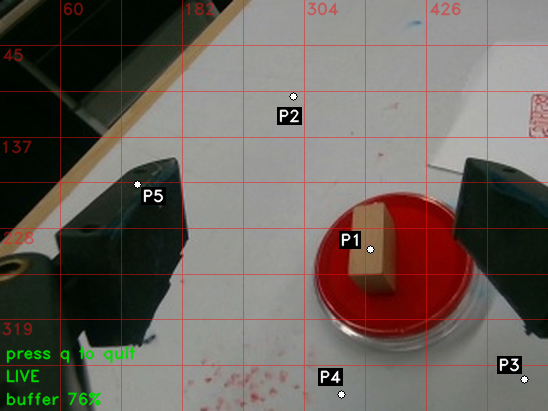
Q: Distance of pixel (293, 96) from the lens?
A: The photo places pixel (293, 96) at a depth of 31.6 cm.
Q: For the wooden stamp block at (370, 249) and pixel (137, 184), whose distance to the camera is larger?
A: In terms of distance to the camera, between the wooden stamp block at (370, 249) and pixel (137, 184) the larger belongs to the wooden stamp block at (370, 249).
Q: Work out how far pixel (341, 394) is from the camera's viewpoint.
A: The distance between the lens and pixel (341, 394) is 16.5 cm.
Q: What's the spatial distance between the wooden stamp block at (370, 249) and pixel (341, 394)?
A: The estimated distance from pixel (341, 394) to the wooden stamp block at (370, 249) is 6.8 cm.
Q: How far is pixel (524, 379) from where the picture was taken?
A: The camera's distance to pixel (524, 379) comes out to 13.5 cm.
